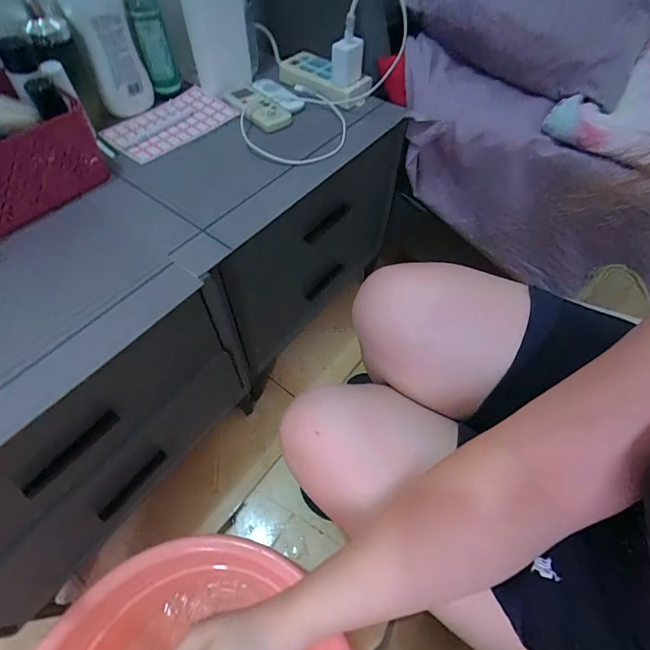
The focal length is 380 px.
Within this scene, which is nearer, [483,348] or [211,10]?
[483,348]

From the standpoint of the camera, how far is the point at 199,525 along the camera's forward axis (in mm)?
733

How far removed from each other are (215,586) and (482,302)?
0.640 metres

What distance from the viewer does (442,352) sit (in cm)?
35.5

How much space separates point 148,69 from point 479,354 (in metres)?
0.664

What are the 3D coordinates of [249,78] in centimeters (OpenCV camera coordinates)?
(-13.6, -44.5, 68.1)

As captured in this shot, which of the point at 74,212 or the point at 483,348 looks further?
the point at 74,212

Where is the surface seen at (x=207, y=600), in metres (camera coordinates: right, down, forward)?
(-0.198, 0.465, 0.636)

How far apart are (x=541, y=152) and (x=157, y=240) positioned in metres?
0.602

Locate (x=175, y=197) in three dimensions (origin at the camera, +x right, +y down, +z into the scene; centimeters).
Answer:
(-20.4, -17.4, 51.4)

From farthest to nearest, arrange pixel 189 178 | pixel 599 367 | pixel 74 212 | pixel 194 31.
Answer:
pixel 194 31 > pixel 189 178 > pixel 74 212 > pixel 599 367

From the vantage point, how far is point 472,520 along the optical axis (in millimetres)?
275

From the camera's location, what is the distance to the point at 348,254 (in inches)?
30.60

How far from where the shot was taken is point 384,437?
353 millimetres

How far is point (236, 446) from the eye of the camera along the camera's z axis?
791mm

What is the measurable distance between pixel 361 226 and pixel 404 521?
56.6cm

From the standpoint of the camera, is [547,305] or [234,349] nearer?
[547,305]

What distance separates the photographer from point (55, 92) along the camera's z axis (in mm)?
459

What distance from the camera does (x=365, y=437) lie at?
1.155 feet

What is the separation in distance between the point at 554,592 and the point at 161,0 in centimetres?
85.6

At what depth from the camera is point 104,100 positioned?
593mm

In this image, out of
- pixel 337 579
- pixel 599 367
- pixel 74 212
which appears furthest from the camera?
pixel 74 212

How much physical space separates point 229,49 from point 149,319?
0.525 metres
